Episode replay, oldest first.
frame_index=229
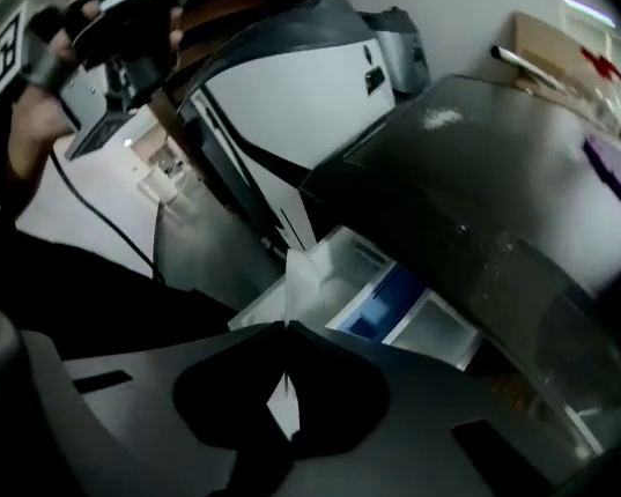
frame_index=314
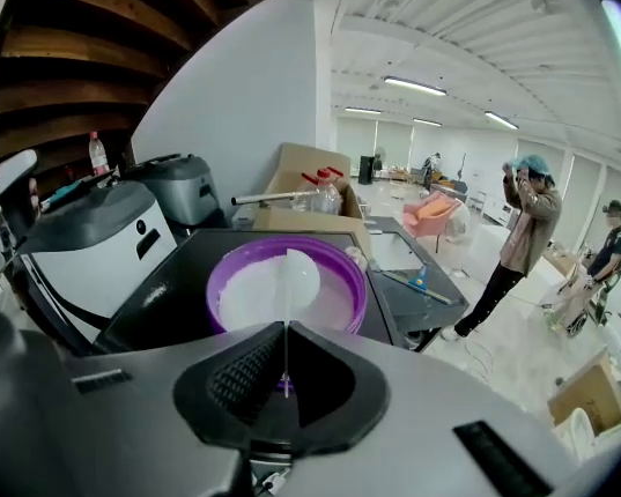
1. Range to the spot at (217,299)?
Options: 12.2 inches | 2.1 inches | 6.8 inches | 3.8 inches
6.8 inches
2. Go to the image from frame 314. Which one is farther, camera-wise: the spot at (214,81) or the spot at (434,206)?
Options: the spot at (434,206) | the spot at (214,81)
the spot at (434,206)
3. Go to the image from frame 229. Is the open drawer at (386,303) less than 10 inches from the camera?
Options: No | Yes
Yes
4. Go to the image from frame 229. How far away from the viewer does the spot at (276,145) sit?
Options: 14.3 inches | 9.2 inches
14.3 inches
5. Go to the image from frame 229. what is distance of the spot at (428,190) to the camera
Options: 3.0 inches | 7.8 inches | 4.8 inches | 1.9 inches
4.8 inches
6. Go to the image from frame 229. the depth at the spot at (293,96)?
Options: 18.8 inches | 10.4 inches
10.4 inches
